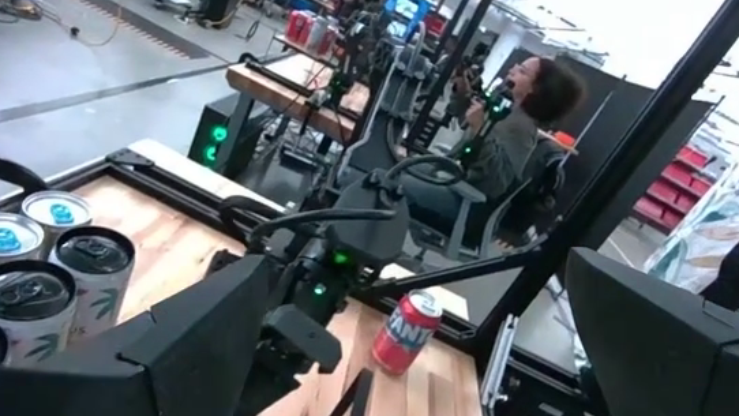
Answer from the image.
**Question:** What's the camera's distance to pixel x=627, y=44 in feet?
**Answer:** 14.0 ft.

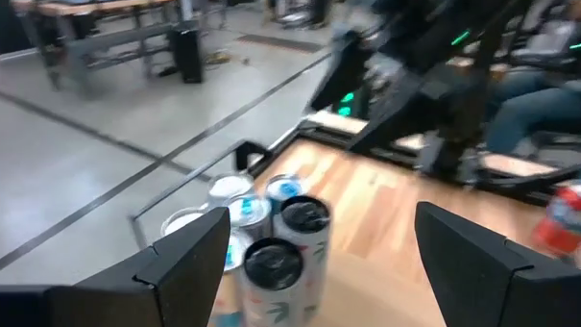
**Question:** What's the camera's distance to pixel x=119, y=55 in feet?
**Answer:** 11.2 ft.

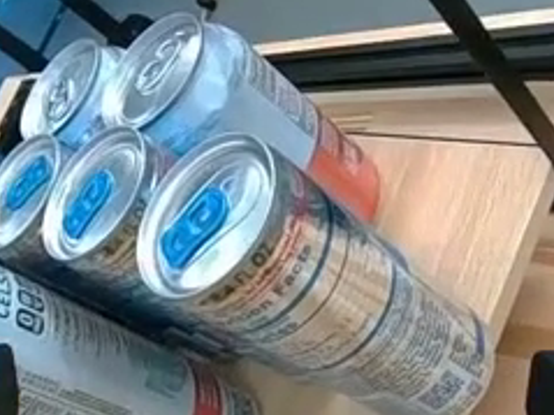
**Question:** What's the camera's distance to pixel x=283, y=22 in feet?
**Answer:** 6.9 ft.

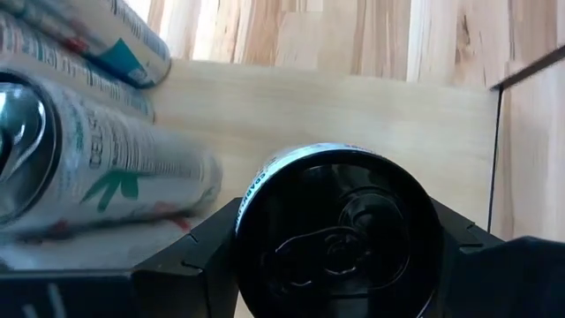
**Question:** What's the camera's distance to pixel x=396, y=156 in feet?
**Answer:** 0.7 ft.

